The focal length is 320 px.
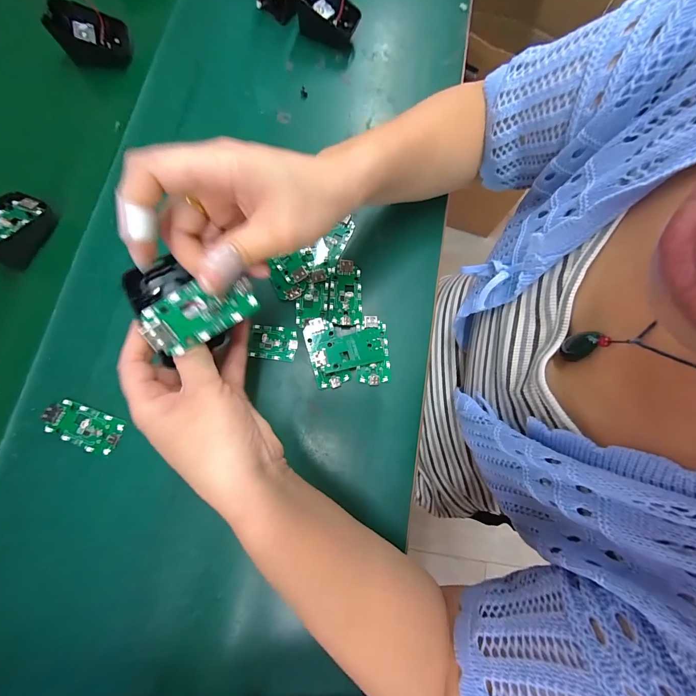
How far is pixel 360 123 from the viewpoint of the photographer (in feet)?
1.189

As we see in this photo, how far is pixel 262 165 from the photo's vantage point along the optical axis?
0.526 feet

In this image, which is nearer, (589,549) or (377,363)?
(589,549)

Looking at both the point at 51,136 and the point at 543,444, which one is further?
the point at 51,136

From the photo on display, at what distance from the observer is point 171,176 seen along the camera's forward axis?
14.6cm

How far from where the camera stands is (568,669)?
139 mm

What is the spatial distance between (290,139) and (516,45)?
40.27 inches

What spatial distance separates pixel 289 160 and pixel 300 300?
147 mm

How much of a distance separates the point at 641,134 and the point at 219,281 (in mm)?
244

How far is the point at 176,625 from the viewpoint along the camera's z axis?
0.241 metres

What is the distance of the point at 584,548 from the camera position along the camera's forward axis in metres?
0.167

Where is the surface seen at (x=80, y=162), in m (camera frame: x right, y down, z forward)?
(-0.993, -0.690, 1.194)

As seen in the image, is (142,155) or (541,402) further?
(541,402)

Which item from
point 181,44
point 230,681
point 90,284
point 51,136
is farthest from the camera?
point 51,136

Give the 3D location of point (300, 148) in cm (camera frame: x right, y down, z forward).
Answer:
(-5.3, -22.1, 35.5)

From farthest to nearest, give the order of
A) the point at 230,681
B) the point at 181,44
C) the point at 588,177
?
1. the point at 181,44
2. the point at 230,681
3. the point at 588,177

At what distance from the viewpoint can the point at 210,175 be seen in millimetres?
152

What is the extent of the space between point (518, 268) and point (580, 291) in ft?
0.145

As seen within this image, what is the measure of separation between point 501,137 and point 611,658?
0.320m

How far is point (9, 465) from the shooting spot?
261 millimetres

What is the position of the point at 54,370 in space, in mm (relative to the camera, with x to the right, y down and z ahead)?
(-257, 21, 279)

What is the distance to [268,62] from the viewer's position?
36.8 cm

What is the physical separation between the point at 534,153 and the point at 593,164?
62 millimetres
